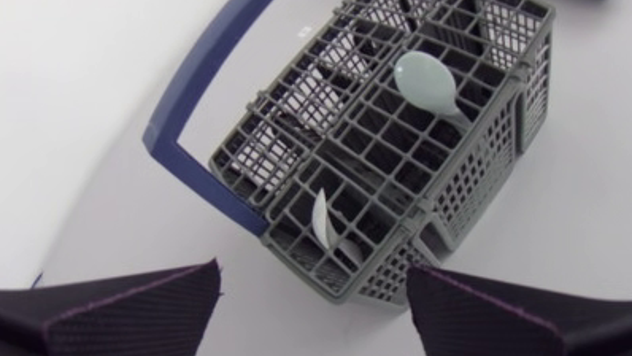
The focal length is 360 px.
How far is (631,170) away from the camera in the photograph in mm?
205

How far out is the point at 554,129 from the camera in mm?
253

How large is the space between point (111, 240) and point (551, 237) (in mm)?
563

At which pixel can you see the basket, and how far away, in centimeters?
[383,126], 20.1 centimeters

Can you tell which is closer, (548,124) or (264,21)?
(548,124)

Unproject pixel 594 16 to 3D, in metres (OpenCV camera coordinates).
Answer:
(0.291, -0.170, 0.265)

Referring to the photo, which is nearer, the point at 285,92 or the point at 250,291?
the point at 285,92

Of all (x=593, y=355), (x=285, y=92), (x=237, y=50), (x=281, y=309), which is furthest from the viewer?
(x=237, y=50)

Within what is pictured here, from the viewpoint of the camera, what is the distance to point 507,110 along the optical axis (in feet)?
0.618

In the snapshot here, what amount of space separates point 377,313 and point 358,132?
15.0 centimetres

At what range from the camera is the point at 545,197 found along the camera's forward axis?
238mm

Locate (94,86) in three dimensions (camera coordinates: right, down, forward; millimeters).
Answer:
(-404, -166, 552)

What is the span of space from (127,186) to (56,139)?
0.201 meters

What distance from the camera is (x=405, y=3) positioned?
238 mm

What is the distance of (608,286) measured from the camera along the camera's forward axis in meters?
0.186

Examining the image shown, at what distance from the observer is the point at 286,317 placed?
0.995 feet

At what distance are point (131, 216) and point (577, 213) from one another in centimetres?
54.4

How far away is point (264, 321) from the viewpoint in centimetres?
31.1
